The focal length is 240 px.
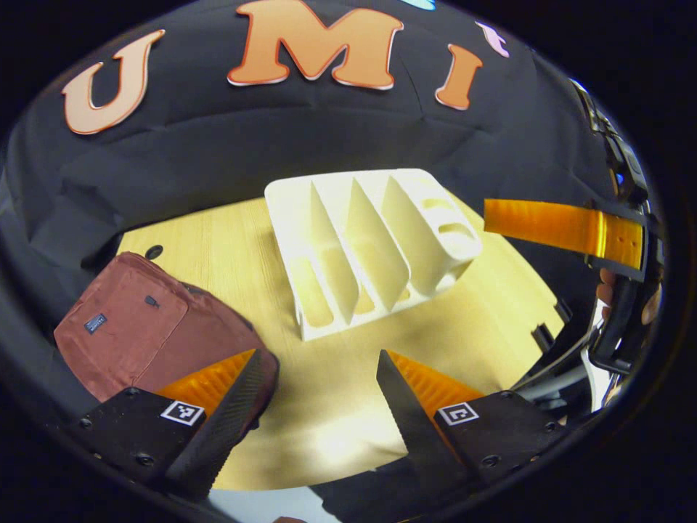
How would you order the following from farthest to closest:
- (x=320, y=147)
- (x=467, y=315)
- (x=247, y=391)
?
(x=320, y=147) → (x=467, y=315) → (x=247, y=391)

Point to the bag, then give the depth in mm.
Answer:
(141, 334), 247 mm

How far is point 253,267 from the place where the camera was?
18.89 inches

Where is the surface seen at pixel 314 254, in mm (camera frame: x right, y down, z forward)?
(-77, -18, 514)

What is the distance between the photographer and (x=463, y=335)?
42.3 centimetres

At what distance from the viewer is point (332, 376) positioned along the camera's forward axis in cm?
34.1

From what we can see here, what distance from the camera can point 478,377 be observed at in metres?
0.360

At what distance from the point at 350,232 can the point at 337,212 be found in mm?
66

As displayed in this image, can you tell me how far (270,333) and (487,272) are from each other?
55.3cm

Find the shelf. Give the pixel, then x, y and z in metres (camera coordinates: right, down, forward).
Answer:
[359,240], at (0.025, -0.053, 0.506)

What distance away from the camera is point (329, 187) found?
43.9cm

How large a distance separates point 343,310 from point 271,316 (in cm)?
13.7

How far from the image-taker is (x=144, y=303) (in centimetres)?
27.8

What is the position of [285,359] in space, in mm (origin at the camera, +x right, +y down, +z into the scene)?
(-101, 189, 349)

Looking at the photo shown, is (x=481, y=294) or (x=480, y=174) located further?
(x=480, y=174)

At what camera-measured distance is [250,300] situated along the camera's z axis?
42.1 cm

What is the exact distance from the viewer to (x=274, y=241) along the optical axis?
0.541 metres

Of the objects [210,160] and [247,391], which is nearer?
[247,391]

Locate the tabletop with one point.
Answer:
(229, 254)

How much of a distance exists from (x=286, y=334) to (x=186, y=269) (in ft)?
0.984
